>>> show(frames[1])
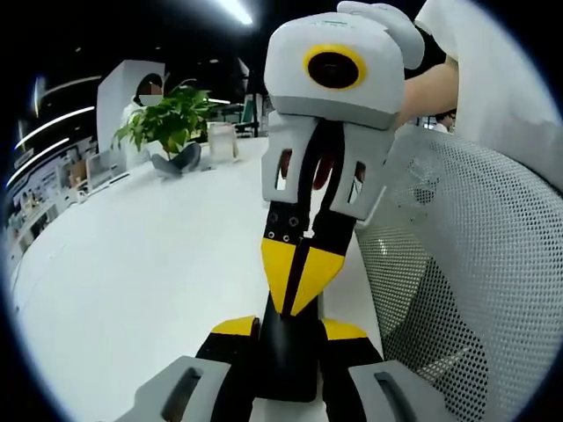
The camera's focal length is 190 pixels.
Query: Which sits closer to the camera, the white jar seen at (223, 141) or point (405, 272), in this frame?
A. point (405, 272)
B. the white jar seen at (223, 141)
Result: A
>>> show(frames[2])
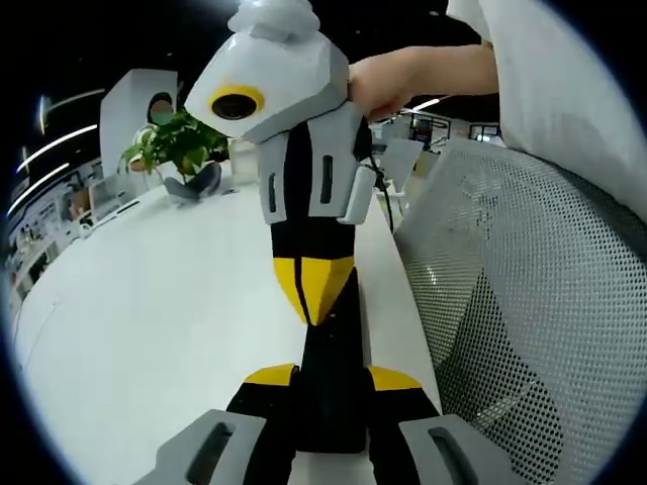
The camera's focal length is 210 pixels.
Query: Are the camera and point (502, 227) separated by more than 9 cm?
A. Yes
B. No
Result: A
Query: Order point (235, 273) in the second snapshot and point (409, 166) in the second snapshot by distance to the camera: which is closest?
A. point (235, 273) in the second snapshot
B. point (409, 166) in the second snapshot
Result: A
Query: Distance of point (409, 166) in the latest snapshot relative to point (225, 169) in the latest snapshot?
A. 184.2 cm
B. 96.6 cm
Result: B
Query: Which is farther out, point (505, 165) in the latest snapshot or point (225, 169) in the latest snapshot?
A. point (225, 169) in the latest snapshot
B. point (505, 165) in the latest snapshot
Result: A
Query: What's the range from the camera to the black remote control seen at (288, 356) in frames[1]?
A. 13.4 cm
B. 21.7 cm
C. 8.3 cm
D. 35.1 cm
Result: C
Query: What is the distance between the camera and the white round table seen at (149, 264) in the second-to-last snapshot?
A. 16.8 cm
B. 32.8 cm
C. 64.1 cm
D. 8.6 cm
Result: A
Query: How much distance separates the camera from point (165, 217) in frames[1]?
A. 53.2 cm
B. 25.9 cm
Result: B
